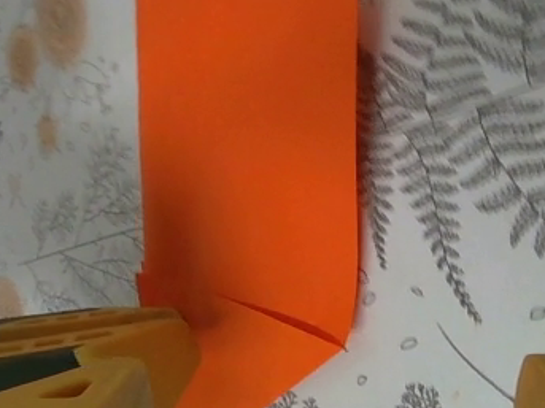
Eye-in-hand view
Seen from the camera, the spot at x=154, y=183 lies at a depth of 0.22 m.
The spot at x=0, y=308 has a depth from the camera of 0.36 m.
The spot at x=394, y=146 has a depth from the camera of 0.15 m.
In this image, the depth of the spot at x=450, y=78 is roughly 0.14 m.
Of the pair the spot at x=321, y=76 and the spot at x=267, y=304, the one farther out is the spot at x=267, y=304.
